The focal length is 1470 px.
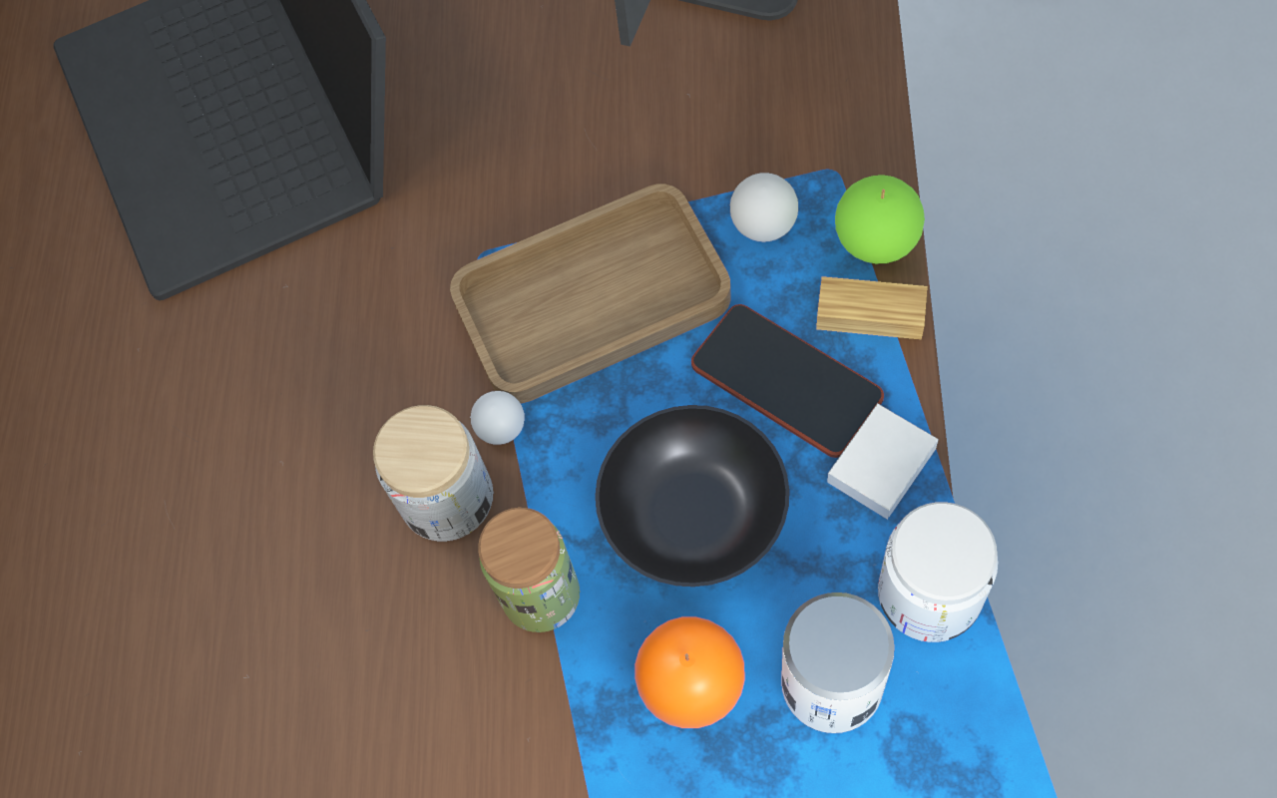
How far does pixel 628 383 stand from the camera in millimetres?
1198

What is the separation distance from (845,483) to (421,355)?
368 millimetres

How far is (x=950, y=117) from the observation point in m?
2.160

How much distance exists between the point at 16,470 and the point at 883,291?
72.5cm

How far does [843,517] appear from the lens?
1.135 meters

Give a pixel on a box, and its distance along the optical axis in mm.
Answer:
(882, 461), 1130 mm

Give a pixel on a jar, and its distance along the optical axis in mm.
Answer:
(433, 473), 1063 mm

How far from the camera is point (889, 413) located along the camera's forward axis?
1146mm

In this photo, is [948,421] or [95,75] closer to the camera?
[95,75]

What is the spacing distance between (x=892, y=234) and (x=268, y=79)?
1.930 ft

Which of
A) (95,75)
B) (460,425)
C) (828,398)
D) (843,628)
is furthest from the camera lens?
(95,75)

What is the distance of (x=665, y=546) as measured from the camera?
3.714ft

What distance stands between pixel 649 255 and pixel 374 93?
26.2cm

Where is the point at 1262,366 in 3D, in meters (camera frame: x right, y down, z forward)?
(0.831, -0.043, 1.956)

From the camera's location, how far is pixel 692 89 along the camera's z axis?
1317mm

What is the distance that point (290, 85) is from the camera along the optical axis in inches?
52.65

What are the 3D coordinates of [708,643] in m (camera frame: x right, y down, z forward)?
(0.049, 0.172, 1.030)

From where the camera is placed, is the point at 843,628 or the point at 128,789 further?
the point at 128,789

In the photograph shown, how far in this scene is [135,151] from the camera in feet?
4.334
